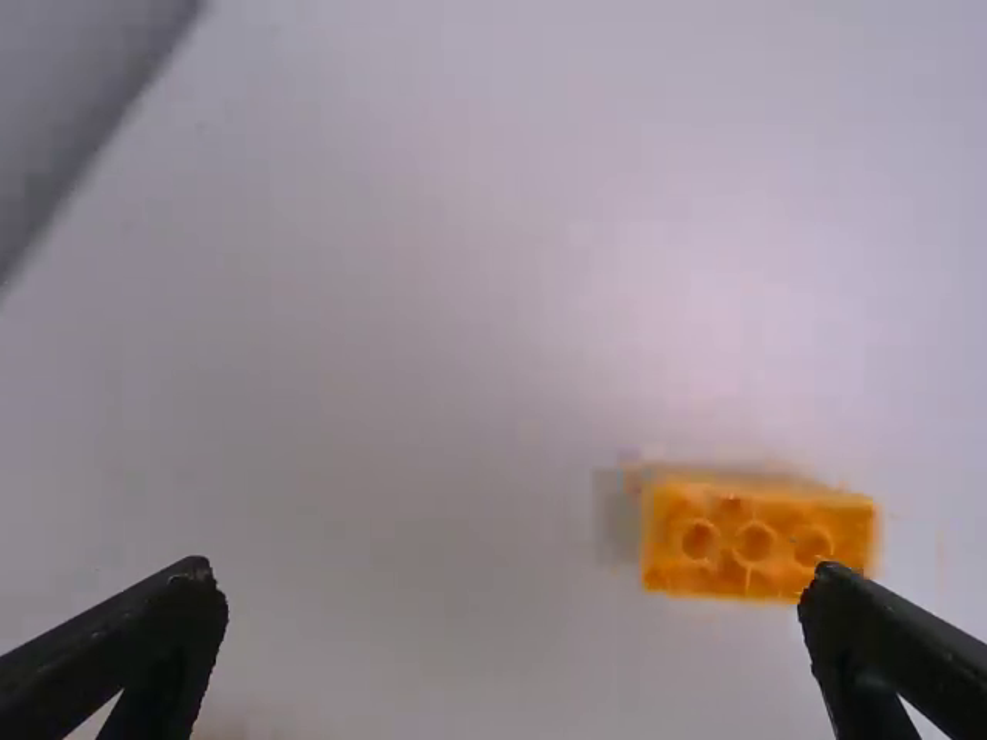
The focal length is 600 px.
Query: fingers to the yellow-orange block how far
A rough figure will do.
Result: The Euclidean distance from the gripper fingertips to the yellow-orange block is 0.10 meters.
